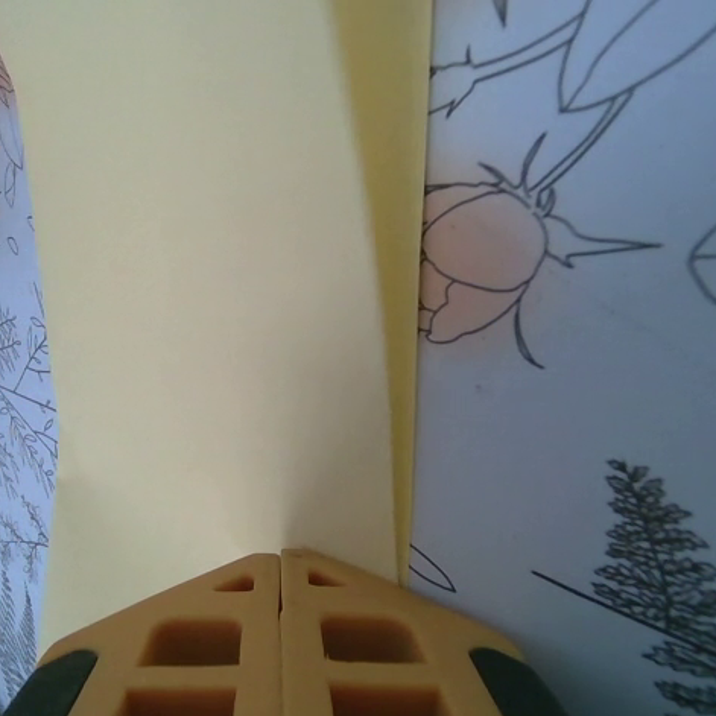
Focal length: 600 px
Operator: Is 7 cm more than the distance from the fingertips to the paper near <216, 303>?
a. Yes
b. No
Robot: a.
